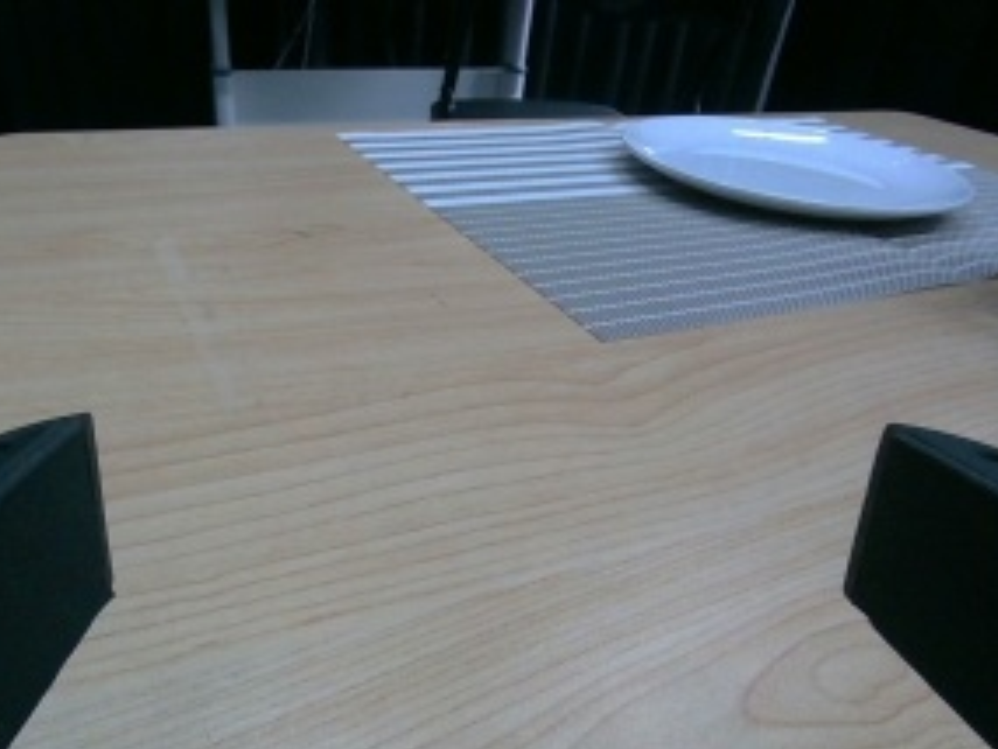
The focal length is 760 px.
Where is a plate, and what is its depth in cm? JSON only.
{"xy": [779, 166], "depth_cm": 49.8}
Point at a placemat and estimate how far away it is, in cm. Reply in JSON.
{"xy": [656, 257], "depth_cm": 35.6}
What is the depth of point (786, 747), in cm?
14.6
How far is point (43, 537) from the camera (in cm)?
7.8
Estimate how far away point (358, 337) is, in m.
0.274
